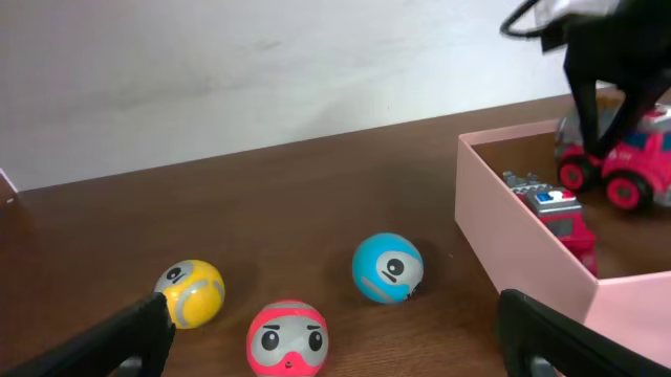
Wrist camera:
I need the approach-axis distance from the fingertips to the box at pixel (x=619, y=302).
roughly 6.0 centimeters

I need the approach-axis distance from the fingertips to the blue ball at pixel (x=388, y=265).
roughly 14.0 centimeters

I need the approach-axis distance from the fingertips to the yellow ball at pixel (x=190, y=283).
roughly 14.4 centimeters

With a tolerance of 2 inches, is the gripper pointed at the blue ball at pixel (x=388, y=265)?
no

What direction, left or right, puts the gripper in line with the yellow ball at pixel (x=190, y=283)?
left

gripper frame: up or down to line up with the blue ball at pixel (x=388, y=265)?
down

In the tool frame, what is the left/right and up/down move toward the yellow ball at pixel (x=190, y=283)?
left: 11.9 centimeters, then down: 11.9 centimeters

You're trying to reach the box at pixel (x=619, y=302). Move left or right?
right

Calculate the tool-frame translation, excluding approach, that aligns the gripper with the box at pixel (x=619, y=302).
right: 14.6 centimeters, then down: 5.6 centimeters

